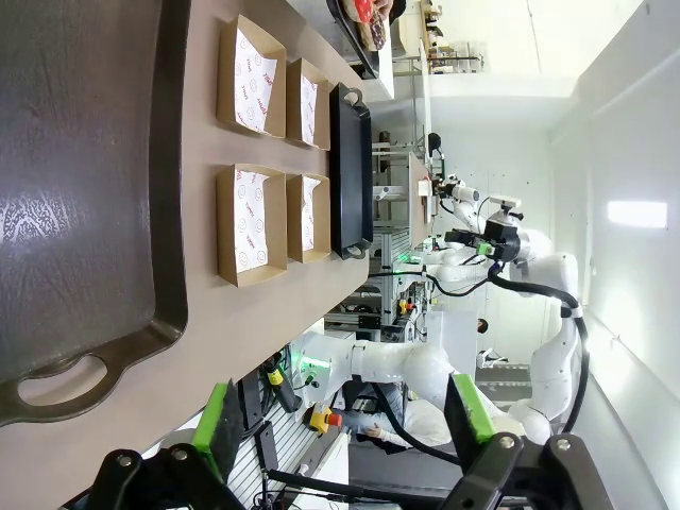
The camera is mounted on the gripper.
From this vantage point, how far off is the spot at pixel (125, 395)?
[1] 17 centimetres [2] 30 centimetres
2
Check which of the spot at pixel (370, 157) and the spot at pixel (87, 18) is farther from the camera.
[1] the spot at pixel (370, 157) [2] the spot at pixel (87, 18)
1
how much behind the spot at pixel (302, 126) is the spot at pixel (604, 136)
[1] 221 centimetres [2] 150 centimetres
1
Depth reading at the spot at pixel (51, 103)?
[1] 21 centimetres [2] 13 centimetres
1
